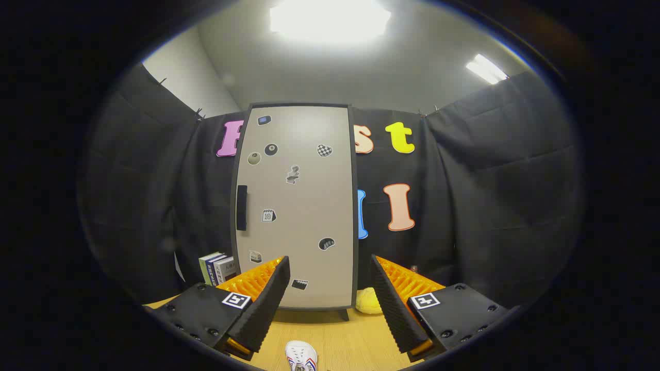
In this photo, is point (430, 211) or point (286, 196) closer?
point (286, 196)

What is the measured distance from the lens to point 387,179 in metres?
0.98

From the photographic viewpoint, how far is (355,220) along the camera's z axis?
489 mm

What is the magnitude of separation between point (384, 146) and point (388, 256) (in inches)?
30.70

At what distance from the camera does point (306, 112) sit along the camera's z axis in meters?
0.53

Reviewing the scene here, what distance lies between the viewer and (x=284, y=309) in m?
0.43

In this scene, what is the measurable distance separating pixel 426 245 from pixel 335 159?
781mm

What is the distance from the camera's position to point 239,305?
0.191ft

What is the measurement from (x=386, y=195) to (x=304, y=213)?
0.63 m

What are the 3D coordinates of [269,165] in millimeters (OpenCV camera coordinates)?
(-197, -94, 486)

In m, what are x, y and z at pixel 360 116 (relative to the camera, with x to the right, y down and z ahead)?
(0.180, -0.594, 1.041)

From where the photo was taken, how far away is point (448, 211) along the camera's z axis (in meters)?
0.83

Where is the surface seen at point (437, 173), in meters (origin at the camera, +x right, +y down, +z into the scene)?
(0.625, -0.128, 0.885)

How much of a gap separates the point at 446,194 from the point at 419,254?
0.45 meters

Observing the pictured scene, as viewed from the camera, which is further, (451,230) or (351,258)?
(451,230)

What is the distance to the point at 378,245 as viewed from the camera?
0.93 meters

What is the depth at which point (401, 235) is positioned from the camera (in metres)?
0.93

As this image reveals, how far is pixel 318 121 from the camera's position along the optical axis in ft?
1.73

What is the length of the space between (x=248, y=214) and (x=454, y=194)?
102.6cm

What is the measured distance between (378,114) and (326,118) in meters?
0.69

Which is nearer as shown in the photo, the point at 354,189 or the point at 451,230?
the point at 354,189
